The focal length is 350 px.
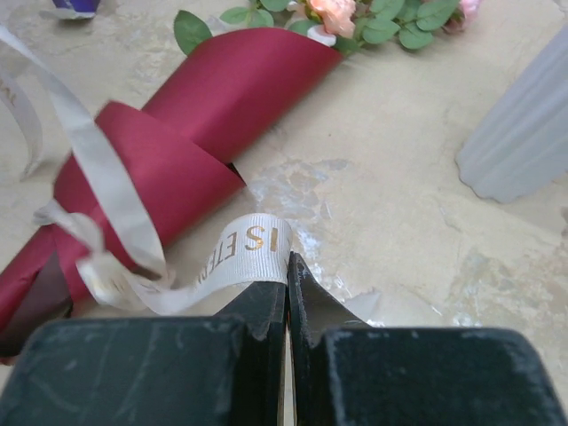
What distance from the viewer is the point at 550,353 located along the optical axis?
301 mm

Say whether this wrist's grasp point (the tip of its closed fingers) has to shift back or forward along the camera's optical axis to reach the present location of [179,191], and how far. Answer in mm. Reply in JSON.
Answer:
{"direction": "forward", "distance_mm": 130}

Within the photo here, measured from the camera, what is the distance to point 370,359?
0.031 meters

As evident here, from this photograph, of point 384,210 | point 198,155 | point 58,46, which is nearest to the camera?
point 198,155

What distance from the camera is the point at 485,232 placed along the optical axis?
13.39 inches

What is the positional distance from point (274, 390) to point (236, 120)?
0.920 feet

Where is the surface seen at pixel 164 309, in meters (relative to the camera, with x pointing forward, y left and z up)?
(0.233, 0.085, -0.061)

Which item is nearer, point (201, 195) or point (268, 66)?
point (201, 195)

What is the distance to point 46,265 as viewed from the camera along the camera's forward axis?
0.789 feet

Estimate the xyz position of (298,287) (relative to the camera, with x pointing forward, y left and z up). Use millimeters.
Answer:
(100, -2, -20)

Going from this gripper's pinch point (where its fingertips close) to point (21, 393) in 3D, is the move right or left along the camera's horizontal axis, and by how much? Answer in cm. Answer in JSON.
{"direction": "left", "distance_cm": 2.2}

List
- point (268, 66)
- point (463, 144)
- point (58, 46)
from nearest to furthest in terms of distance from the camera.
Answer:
point (268, 66) → point (463, 144) → point (58, 46)

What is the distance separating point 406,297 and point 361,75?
25.7 centimetres

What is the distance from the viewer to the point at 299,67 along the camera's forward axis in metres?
0.333

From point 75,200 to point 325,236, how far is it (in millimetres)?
211

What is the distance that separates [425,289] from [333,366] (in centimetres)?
31.6

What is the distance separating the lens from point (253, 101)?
0.317 metres

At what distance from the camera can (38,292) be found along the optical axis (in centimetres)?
23.0

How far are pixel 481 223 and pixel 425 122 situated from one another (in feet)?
0.412

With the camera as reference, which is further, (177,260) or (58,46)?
(58,46)

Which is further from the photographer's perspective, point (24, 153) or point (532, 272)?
point (24, 153)

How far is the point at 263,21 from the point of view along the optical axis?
1.285 feet

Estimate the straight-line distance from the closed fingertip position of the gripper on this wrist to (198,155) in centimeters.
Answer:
16.4

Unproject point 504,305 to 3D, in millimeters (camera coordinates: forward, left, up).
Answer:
(315, -195, -80)

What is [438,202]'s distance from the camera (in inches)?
13.81

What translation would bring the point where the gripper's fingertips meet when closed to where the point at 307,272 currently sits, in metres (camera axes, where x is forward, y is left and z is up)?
(-0.030, -0.007, 0.000)

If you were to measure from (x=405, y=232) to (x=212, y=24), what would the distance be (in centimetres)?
34.7
